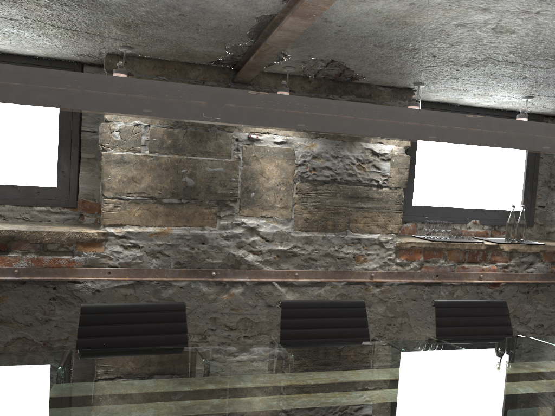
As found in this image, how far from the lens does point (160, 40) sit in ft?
8.37

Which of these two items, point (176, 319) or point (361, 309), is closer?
point (176, 319)

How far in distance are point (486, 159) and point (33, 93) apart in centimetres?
362

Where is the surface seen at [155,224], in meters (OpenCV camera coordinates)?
(-0.77, 0.10, 3.02)

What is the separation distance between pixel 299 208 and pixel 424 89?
1224mm

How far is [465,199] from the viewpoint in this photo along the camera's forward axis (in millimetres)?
4025

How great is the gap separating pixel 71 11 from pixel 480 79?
2.33 metres

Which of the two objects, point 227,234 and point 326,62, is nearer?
point 326,62

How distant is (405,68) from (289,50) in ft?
2.39

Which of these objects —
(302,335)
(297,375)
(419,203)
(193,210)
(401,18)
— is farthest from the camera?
(419,203)

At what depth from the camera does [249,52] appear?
266cm

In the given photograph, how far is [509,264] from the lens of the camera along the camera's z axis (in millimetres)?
3699

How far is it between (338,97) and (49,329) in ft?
7.72

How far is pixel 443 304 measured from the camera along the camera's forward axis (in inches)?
105

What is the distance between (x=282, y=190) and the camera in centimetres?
322

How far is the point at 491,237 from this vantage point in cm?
410

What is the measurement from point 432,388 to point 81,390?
1.25 meters

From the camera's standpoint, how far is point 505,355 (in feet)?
7.30

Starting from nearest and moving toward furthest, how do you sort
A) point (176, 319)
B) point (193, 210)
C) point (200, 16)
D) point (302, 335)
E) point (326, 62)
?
point (200, 16)
point (176, 319)
point (302, 335)
point (326, 62)
point (193, 210)

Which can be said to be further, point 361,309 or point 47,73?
point 361,309

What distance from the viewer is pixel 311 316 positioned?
97.4 inches

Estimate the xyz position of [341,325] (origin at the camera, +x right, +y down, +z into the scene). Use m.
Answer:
(0.33, 0.61, 2.51)

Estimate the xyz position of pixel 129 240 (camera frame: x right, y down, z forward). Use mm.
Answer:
(-920, 203, 2982)
